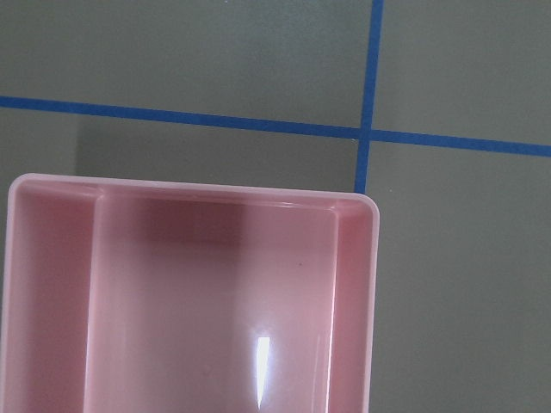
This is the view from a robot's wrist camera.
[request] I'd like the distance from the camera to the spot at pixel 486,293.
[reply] About 361 millimetres
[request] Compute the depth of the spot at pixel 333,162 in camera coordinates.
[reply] About 362 millimetres
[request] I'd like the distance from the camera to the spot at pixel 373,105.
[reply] About 362 millimetres
